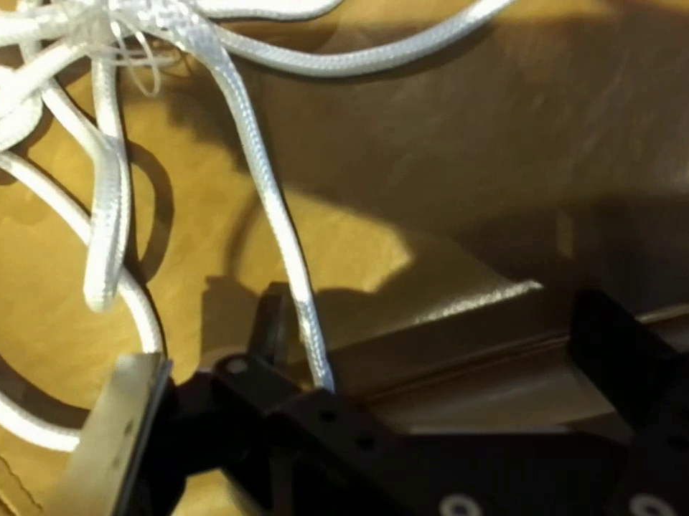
What distance is the surface at (19, 309) from the camera at? Report lengths in mm. Number only.
168

What distance is the surface at (47, 317) from the camera at? Report lengths in mm. Number only.
170

What distance is the surface at (21, 235) from the camera at? Report lengths in mm. Number only.
165

What distance is the surface at (196, 169) from the camera at? Report lengths in mm. Number only.
159

What distance is the surface at (652, 181) from the camera at? Report lengths in mm. Number only.
153

